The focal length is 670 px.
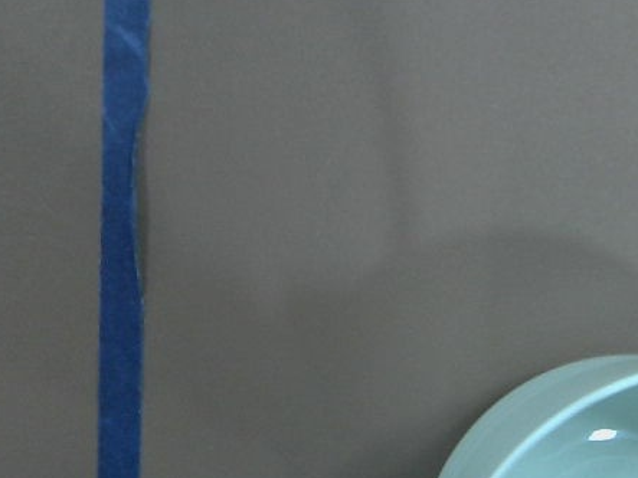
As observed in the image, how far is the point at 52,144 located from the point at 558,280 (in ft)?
0.41

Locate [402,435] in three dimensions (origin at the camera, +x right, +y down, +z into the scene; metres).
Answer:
(0.021, 0.049, 0.168)

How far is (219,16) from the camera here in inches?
6.06

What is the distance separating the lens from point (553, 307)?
0.16 metres

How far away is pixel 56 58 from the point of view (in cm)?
15.5

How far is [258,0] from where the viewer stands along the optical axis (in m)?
0.15

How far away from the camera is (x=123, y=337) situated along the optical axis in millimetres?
164

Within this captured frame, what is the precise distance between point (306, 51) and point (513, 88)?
0.164 ft

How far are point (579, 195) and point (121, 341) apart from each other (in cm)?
11.6

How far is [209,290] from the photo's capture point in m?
0.16

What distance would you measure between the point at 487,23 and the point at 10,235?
121 mm

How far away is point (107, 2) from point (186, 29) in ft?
0.06

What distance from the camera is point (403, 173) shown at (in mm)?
159

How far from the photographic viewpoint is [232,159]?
6.24 inches

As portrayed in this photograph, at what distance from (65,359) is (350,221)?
0.07 metres

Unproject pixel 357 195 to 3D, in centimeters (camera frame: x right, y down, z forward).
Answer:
(0.9, -1.1, 16.0)

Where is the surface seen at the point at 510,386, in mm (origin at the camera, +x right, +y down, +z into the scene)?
(48, 37, 167)

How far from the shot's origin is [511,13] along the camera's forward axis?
15.4 centimetres
